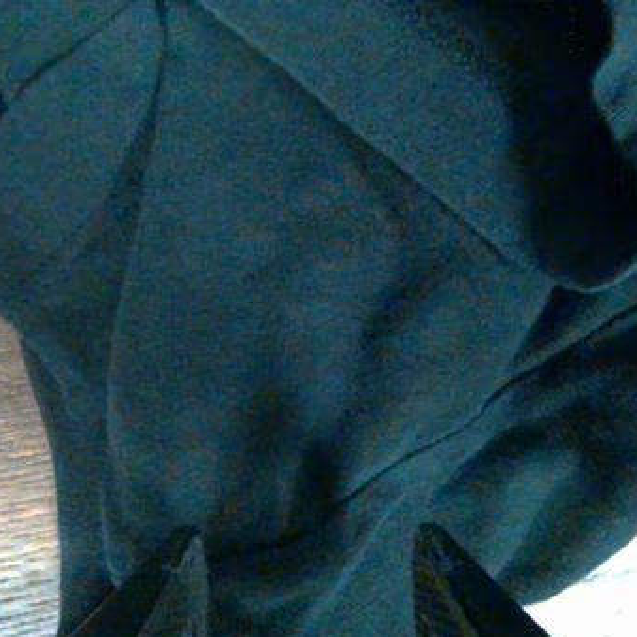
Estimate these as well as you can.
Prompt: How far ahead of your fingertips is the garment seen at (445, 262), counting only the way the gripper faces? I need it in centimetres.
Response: ~4.9 centimeters

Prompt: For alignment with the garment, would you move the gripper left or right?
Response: right

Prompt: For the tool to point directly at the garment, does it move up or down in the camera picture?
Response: up

